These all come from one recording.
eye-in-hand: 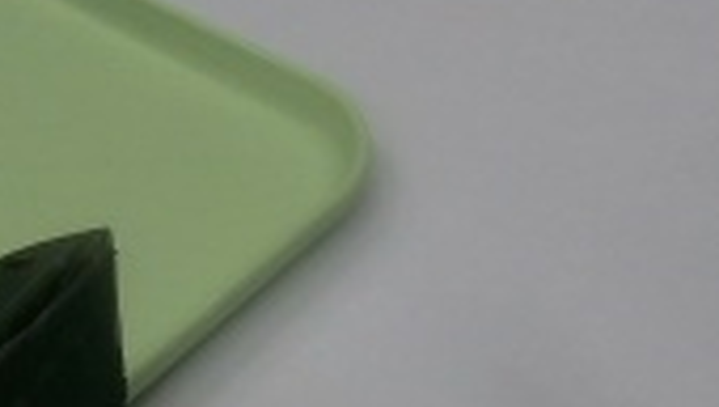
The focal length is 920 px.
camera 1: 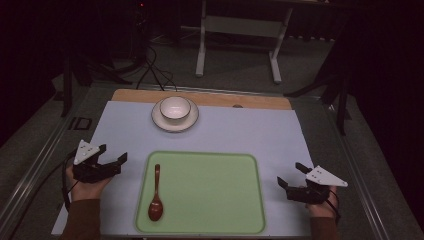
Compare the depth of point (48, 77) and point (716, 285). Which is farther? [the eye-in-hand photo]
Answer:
Point (48, 77).
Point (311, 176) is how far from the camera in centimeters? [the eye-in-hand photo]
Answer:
Roughly 23.7 cm.
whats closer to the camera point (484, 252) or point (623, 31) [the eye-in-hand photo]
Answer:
Point (484, 252).
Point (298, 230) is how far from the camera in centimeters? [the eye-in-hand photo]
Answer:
Roughly 21.1 cm.
